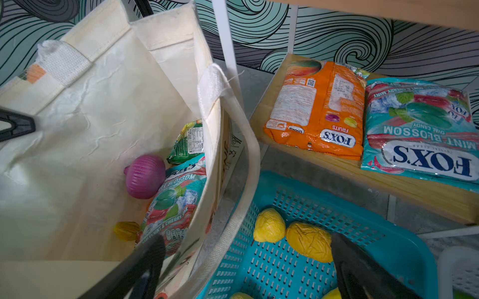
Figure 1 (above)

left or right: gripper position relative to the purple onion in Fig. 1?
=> right
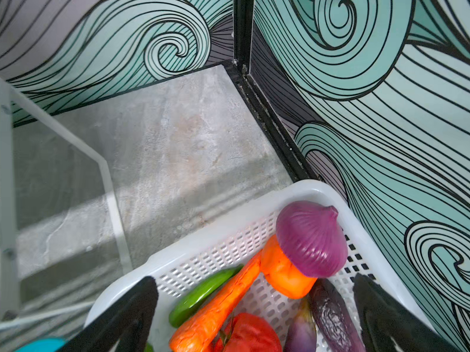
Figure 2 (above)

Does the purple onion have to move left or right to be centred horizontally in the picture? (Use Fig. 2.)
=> left
